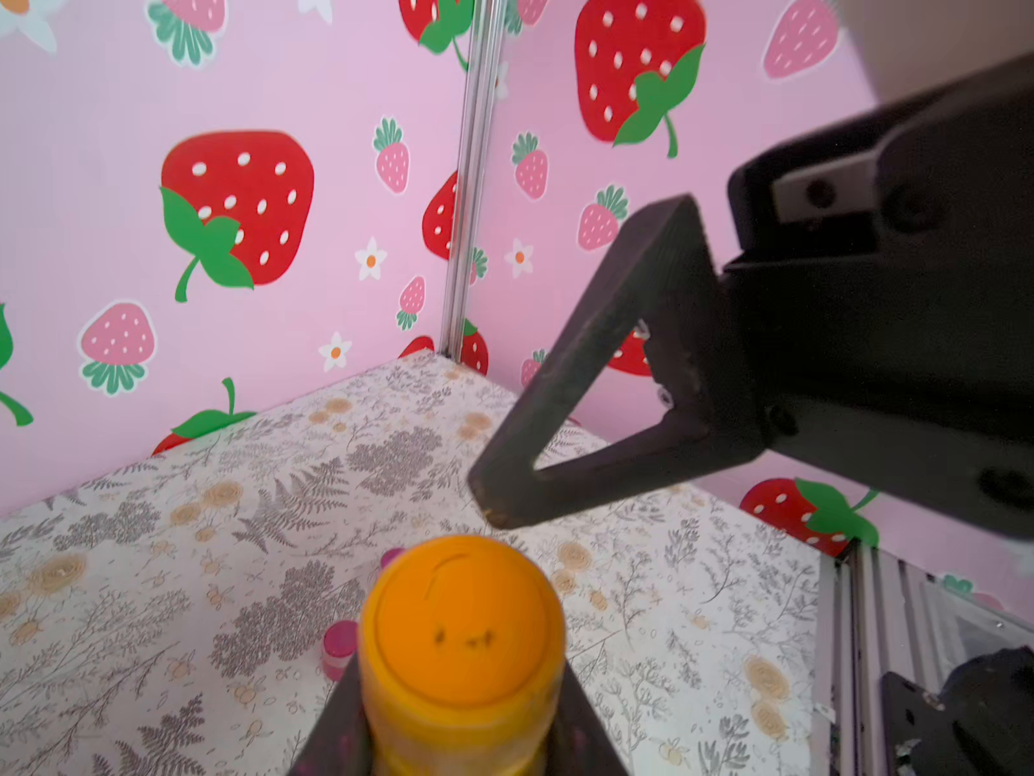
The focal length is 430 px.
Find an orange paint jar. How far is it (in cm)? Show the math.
Location: (461, 736)
Endpoints: (359, 655), (564, 655)
Size in pixels = 564 − 359 = 205 px
Actual size ≈ 3.0 cm
Depth = focal length × actual size / size in pixels = 430 × 3.0 / 205 = 6.3 cm
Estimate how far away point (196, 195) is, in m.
0.467
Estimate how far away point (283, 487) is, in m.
0.516
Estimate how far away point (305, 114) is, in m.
0.519
